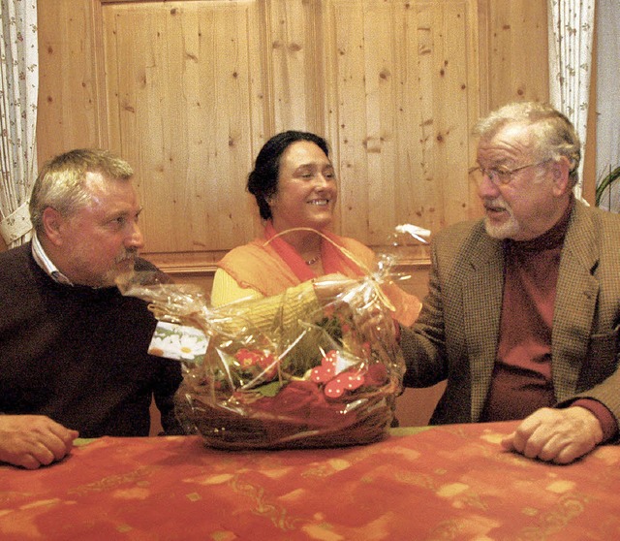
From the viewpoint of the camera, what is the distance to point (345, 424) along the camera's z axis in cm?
123

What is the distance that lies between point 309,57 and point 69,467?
2.64m

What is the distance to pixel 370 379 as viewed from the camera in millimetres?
1234

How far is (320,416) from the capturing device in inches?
47.8

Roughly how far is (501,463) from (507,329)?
85cm

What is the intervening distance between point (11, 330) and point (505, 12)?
2729mm

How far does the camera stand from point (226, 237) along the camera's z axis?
355cm

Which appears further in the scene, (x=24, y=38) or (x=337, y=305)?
(x=24, y=38)

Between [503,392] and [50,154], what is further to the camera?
[50,154]

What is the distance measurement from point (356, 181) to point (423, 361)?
1641 mm

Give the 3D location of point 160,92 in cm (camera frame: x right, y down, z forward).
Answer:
(-74, -88, 351)

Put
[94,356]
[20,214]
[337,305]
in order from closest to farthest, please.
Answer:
[337,305]
[94,356]
[20,214]

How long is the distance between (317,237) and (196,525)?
5.75 feet

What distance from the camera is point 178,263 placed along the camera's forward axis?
356cm

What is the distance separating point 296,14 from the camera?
3.44 metres

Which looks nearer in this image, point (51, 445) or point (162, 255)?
point (51, 445)

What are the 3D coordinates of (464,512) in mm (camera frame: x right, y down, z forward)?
(219, 342, 998)

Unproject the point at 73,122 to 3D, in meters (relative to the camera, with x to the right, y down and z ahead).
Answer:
(-1.19, -0.74, 3.54)

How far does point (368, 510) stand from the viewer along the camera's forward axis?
101 centimetres

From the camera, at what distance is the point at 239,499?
3.48 ft

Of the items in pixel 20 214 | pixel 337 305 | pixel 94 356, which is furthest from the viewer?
pixel 20 214

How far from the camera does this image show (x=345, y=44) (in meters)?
3.45

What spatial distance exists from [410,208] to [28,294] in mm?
2083
